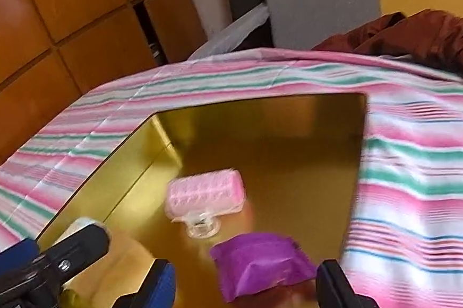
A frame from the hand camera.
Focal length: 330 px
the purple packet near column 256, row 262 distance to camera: 20.2 cm
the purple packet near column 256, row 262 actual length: 5.8 cm
